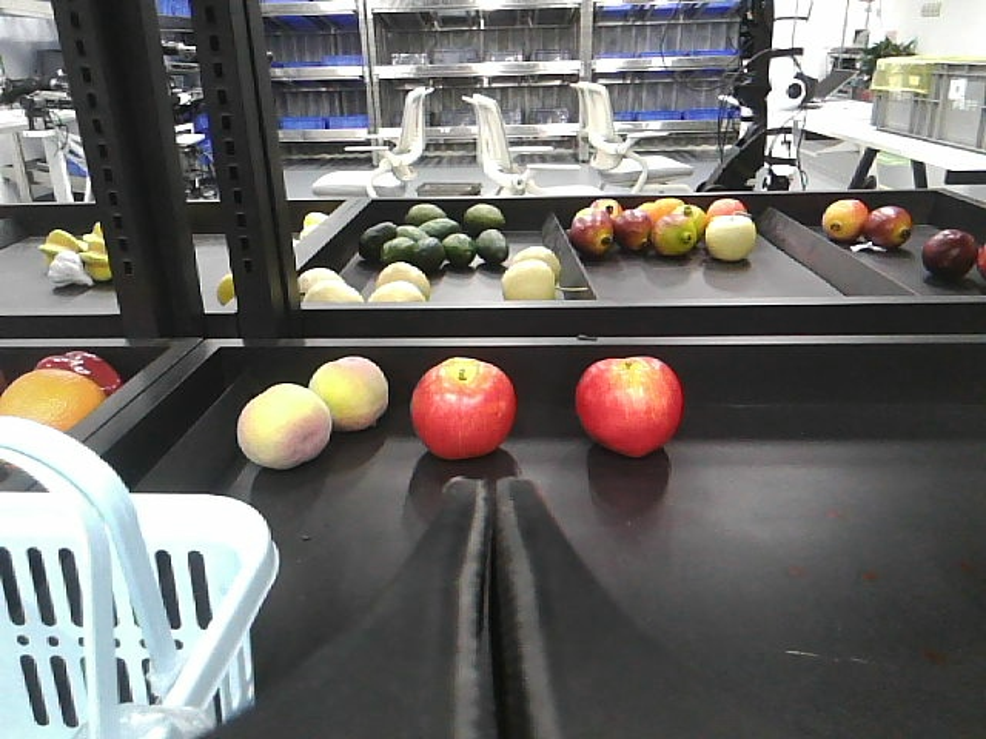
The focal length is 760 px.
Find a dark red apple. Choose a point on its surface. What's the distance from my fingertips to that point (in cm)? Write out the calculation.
Where the fingertips would meet: at (486, 536), depth ≈ 12.0 cm
Dark red apple: at (632, 396), depth ≈ 67.4 cm
Forward = object depth - fingertip depth = 67.4 - 12.0 = 55.4 cm
Right of the fingertips ≈ 12.9 cm
Down from the fingertips ≈ 1.5 cm
Distance = √(forward² + right² + down²) = √(55.4² + 12.9² + 1.5²) = 56.9 cm
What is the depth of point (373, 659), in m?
0.07
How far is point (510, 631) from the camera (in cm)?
8.8
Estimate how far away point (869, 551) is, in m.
0.56
